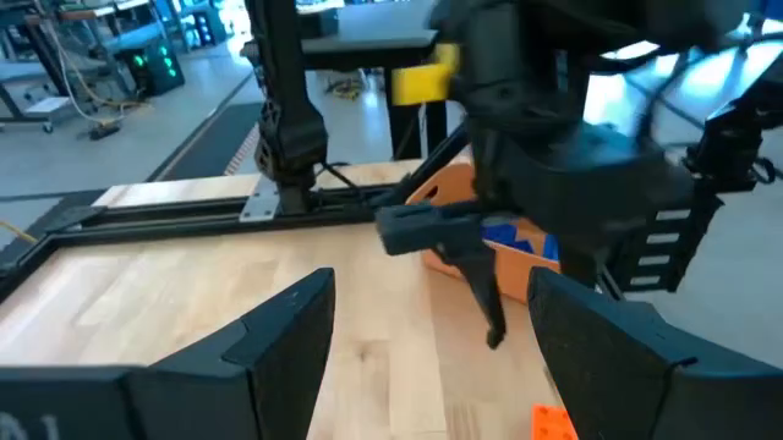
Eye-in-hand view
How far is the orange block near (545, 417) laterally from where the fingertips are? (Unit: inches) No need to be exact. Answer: 4 in right or so.
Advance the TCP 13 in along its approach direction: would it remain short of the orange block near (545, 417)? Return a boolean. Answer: false
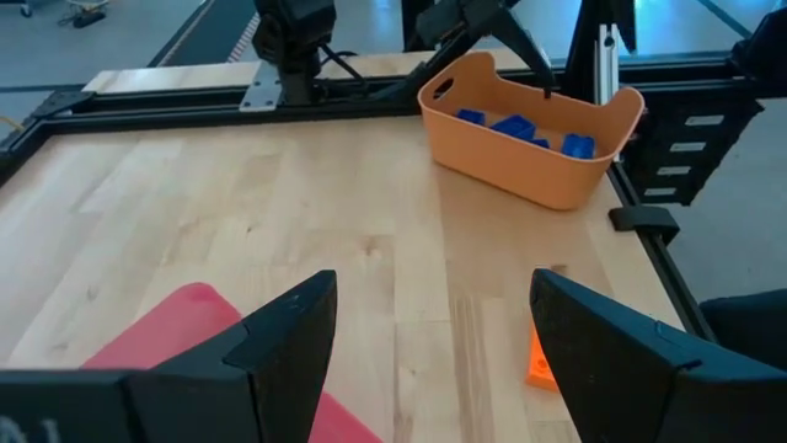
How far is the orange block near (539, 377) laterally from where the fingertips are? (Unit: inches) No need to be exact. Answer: 4 in right or so.
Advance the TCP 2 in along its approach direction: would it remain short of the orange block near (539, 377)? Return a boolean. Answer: true
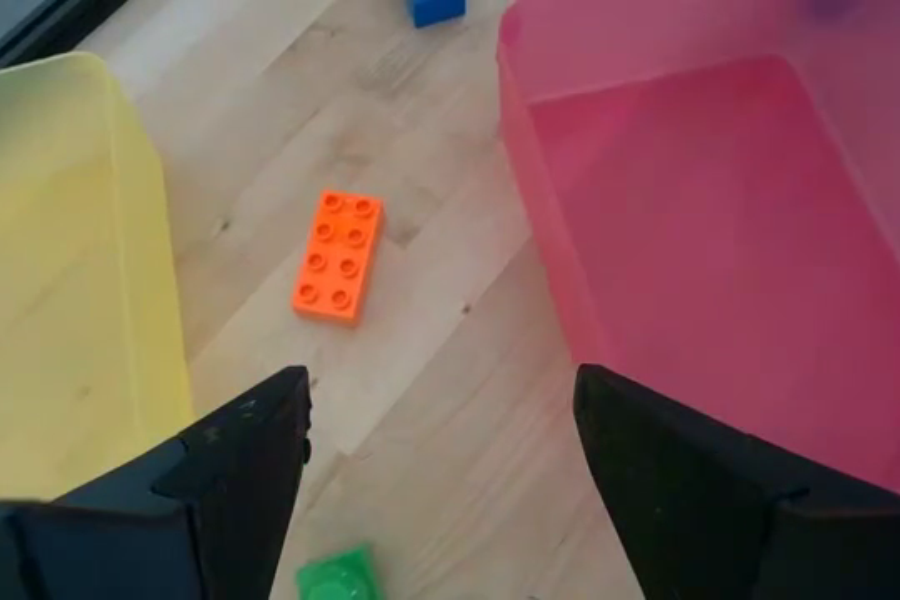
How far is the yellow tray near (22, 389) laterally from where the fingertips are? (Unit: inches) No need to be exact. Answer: 8 in left or so.
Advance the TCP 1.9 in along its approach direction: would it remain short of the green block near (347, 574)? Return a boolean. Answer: true
